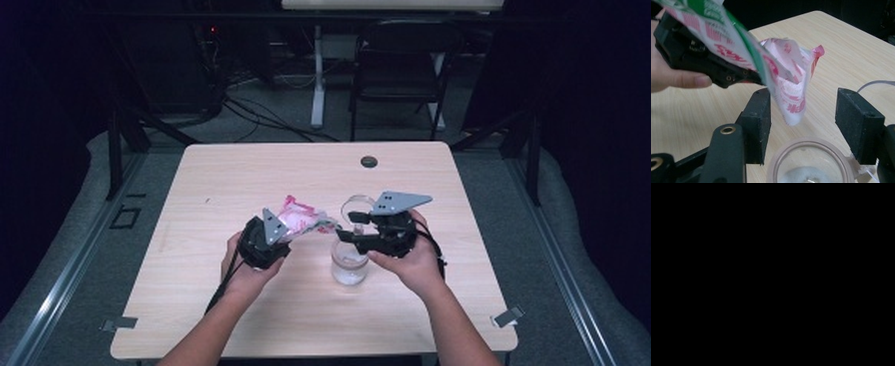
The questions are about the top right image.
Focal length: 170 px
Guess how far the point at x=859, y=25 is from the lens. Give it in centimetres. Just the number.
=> 146.0
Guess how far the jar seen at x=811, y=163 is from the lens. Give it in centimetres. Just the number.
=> 18.4
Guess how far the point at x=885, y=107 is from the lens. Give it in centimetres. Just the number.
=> 30.2
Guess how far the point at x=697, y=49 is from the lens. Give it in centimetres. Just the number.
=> 18.8
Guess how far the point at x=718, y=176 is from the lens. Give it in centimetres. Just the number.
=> 5.0
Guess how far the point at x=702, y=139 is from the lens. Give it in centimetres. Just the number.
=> 30.1
